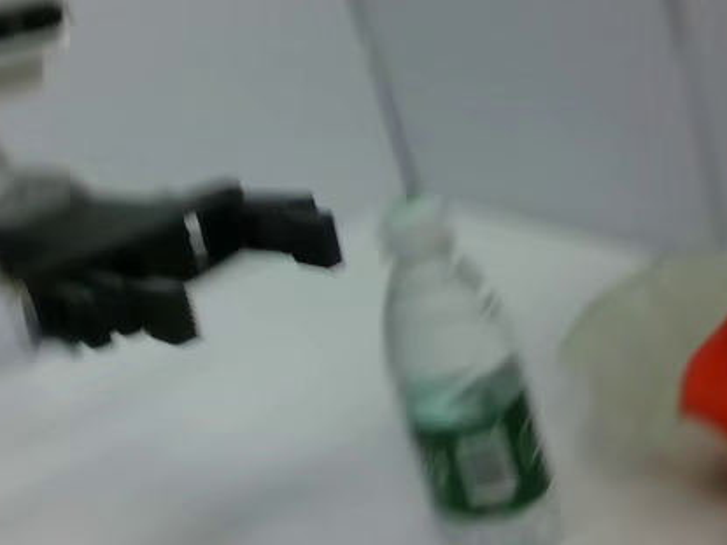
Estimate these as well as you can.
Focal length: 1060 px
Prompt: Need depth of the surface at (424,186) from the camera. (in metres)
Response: around 1.050 m

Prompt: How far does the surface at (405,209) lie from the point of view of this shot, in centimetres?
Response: around 46.5 cm

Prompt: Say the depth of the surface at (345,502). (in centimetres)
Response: around 59.3 cm

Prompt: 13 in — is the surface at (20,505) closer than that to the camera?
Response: no

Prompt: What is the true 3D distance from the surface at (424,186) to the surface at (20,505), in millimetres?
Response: around 518 mm

